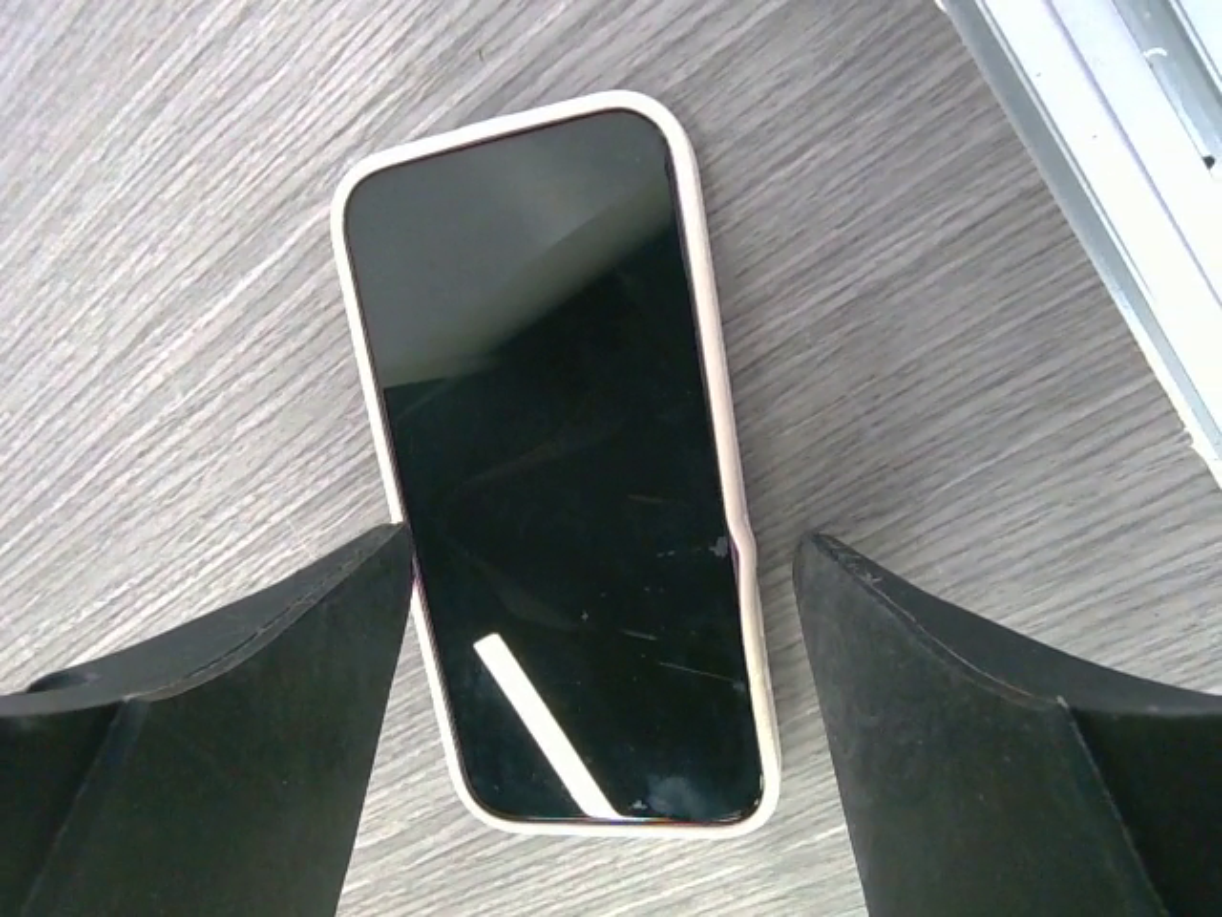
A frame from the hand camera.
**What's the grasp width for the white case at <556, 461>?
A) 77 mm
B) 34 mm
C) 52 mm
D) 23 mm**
A) 77 mm

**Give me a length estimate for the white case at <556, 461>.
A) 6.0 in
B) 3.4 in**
A) 6.0 in

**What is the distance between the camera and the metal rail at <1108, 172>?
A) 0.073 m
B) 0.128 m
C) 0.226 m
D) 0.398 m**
B) 0.128 m

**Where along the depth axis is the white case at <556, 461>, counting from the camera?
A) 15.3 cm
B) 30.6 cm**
A) 15.3 cm

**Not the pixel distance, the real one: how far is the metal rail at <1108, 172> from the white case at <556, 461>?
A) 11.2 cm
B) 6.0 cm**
A) 11.2 cm

